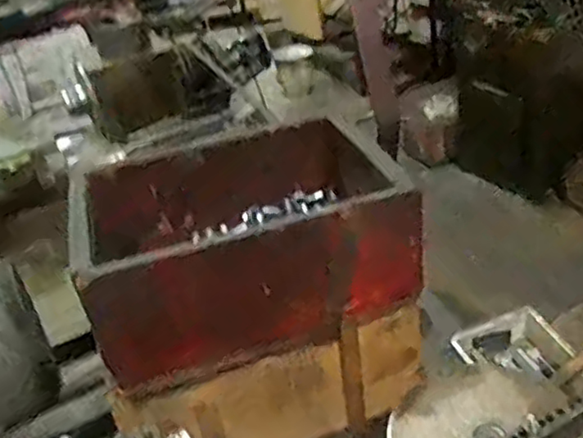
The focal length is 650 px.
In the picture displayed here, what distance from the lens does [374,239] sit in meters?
0.673

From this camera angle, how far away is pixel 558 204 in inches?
100.23

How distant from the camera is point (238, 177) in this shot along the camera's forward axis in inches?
34.42

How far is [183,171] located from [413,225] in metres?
0.322

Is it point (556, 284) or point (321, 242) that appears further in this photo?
point (556, 284)

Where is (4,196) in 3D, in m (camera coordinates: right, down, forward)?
(-0.554, -0.043, 1.274)

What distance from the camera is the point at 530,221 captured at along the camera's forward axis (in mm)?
2529

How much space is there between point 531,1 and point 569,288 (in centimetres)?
108.7

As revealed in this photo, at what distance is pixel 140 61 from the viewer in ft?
4.489

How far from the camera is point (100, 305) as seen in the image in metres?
0.622

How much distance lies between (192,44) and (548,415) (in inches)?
42.32

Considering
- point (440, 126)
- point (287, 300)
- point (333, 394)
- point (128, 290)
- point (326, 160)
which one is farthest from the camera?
point (440, 126)

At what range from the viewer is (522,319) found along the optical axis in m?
0.889

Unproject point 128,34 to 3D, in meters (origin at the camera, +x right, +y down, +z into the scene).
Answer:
(-0.339, -0.381, 1.357)

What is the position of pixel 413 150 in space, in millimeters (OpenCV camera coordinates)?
(542, -305, 2864)

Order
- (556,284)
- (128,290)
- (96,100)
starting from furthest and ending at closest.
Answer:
1. (556,284)
2. (96,100)
3. (128,290)

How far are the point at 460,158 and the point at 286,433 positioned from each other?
87.05 inches

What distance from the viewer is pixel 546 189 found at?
2.710 m

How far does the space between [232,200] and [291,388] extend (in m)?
0.274

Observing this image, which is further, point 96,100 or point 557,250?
point 557,250

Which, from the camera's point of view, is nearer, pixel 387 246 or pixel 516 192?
pixel 387 246

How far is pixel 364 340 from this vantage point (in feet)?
2.463

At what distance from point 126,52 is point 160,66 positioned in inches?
2.96
